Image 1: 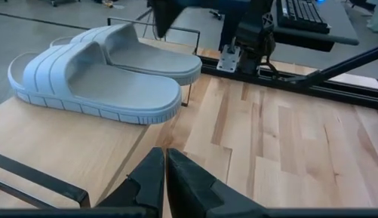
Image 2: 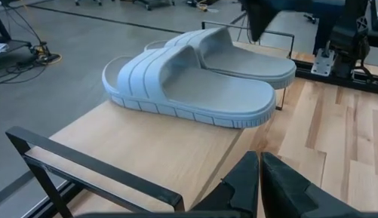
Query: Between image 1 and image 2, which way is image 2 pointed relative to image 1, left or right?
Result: left
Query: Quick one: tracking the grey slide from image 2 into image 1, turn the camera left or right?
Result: left
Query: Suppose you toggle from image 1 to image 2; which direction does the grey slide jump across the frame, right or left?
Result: right
